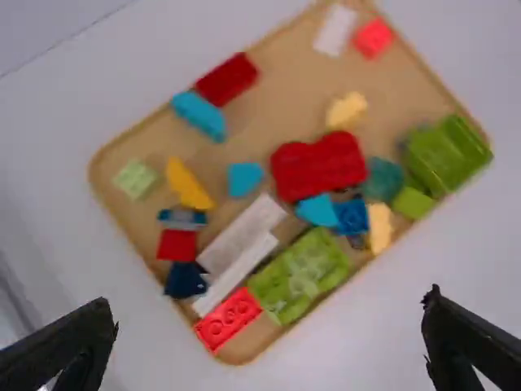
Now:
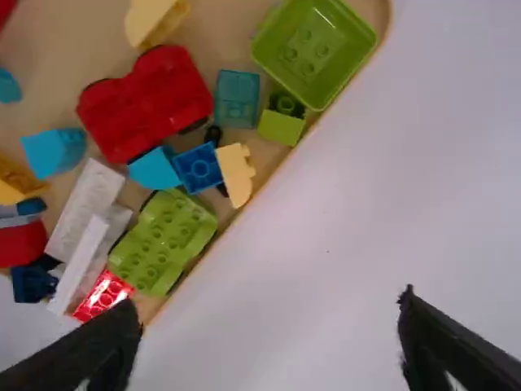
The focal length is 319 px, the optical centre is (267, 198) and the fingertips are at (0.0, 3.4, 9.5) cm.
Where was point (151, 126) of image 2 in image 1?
[324, 179]
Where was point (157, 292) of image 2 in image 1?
[286, 317]
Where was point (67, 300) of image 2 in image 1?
[214, 303]
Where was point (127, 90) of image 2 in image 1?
[311, 153]
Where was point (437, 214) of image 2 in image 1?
out of view
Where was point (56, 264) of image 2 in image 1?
[204, 271]
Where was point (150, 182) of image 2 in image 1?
[316, 216]
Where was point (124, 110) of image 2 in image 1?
[306, 164]
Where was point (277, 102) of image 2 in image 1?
[413, 184]
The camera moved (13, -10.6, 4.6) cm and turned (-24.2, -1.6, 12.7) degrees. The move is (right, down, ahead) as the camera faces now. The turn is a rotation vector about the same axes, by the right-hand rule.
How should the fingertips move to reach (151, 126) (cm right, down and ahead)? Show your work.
In image 1: (324, 179)
Lens distortion: small
Corrected for the turn = (324, 179) rotated by (24.2, 1.6, -12.7) degrees = (319, 16)
Parallax in x = 319 - 151 = 168 px
Pixels from centre = 319 - 267 = 52 px
Depth = (focal length * move right - pixels from centre * move ahead) / parallax = (319 * 13 - 52 * 4.6) / 168 = (4147 - 239.2) / 168 = 3907.8 / 168 = 23.3 cm
Right of the camera = (x - centre x) * depth / focal length = (151 - 267) * 23.3 / 319 = -8.5 cm
Down from the camera = (y - centre y) * depth / focal length = (126 - 198) * 23.3 / 319 = -5.3 cm
From the fingertips = (right, down, depth) - fingertips = (-8.5, -5.3, 23.3) - (0.0, 3.4, 9.5) = (-8.5, -8.7, 13.8) cm
Is that point where the fingertips would close? no
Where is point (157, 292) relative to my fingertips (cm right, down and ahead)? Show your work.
In image 1: (286, 317)
Lens distortion: small
Corrected for the turn = (286, 317) rotated by (24.2, 1.6, -12.7) degrees = (303, 171)
Parallax in x = 303 - 157 = 146 px
Pixels from centre = 303 - 267 = 36 px
Depth = (focal length * move right - pixels from centre * move ahead) / parallax = (319 * 13 - 36 * 4.6) / 146 = (4147 - 165.6) / 146 = 3981.4 / 146 = 27.3 cm
Right of the camera = (x - centre x) * depth / focal length = (157 - 267) * 27.3 / 319 = -9.4 cm
Down from the camera = (y - centre y) * depth / focal length = (292 - 198) * 27.3 / 319 = 8.0 cm
From the fingertips = (right, down, depth) - fingertips = (-9.4, 8.0, 27.3) - (0.0, 3.4, 9.5) = (-9.4, 4.6, 17.8) cm
Is that point where the fingertips would close? no
